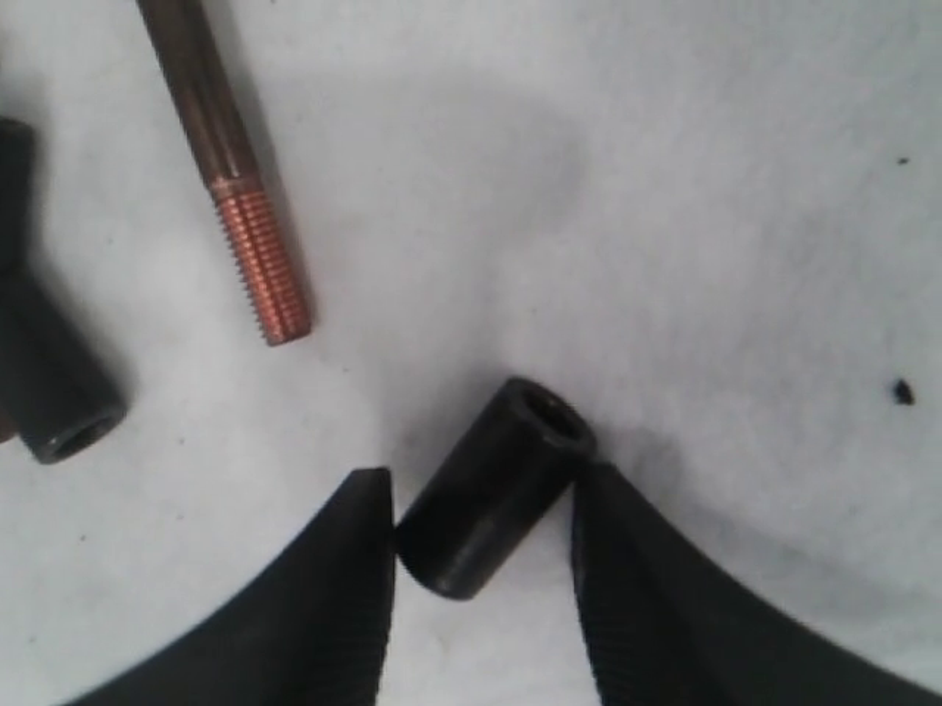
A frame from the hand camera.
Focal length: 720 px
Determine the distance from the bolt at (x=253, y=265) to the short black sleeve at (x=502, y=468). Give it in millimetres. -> 54 mm
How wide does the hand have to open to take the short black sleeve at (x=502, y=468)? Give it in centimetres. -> 1.7 cm
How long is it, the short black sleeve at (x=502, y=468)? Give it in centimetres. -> 3.7 cm
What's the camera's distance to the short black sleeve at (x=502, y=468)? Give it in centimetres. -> 11.2 cm
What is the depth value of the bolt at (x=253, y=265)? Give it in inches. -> 4.9 in
